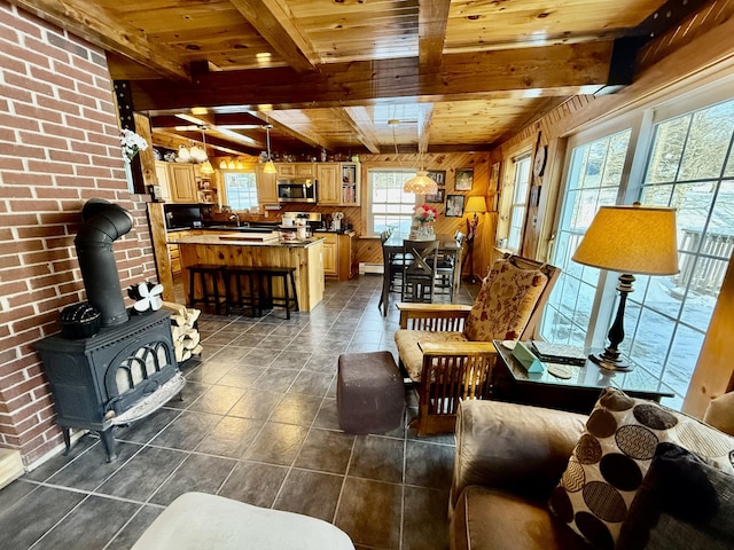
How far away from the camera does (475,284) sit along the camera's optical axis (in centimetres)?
524

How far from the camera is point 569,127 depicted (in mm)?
2496

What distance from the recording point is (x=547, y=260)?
2.84 m

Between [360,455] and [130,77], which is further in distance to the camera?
[130,77]

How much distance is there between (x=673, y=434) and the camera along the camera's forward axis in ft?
2.48

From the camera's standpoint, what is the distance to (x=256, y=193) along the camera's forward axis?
6.18 metres

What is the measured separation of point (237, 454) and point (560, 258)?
9.71ft

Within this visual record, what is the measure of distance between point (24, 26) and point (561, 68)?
9.80 feet

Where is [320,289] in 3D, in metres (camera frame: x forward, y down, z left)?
(4.34, 0.21, 0.68)

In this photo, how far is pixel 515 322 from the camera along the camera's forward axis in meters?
1.69

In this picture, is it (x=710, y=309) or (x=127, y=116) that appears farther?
(x=127, y=116)

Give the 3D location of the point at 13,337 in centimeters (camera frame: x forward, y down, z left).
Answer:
(145, 31, 174)

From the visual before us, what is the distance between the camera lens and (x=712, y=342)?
121cm

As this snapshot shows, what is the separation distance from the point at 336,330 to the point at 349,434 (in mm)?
1570

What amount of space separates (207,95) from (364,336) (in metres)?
2.58

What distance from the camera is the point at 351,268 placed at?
5809mm

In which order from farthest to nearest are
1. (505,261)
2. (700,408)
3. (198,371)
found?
(198,371), (505,261), (700,408)

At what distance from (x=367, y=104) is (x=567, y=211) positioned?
1.97 m

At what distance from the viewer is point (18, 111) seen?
143cm

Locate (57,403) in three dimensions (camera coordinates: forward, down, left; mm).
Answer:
(1601, 701, 1679)

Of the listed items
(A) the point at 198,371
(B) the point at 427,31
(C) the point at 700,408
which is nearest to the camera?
(C) the point at 700,408

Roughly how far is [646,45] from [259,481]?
10.7ft

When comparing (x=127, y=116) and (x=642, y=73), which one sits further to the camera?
(x=127, y=116)
